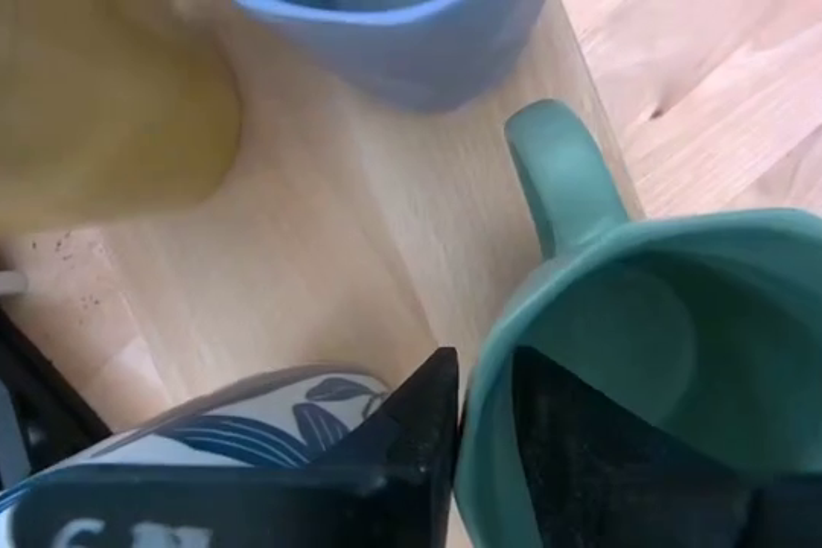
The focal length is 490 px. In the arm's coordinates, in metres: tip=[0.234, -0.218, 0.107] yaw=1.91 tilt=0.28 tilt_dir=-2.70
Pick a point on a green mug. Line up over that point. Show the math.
Green mug: pixel (676, 366)
Where the gripper would land: (469, 312)
Offset right in the picture ≈ 0.067 m
Offset up in the picture ≈ -0.013 m
Picture right, in the arm's axes = (cos(yaw), sin(yaw)) = (cos(1.91), sin(1.91)) = (-0.333, 0.943)
Picture up, in the arm's axes = (-sin(yaw), cos(yaw)) = (-0.943, -0.333)
Move = offset right × picture right + offset up × picture up = 0.067 × (-0.333, 0.943) + (-0.013) × (-0.943, -0.333) = (-0.010, 0.068) m
New position = tip + move = (0.234, -0.218) + (-0.010, 0.068) = (0.224, -0.150) m
Distance to move = √((-0.010)² + 0.068²) = 0.069 m
Lined up before moving (within 0.02 m)? 0.069 ≥ 0.02, so no
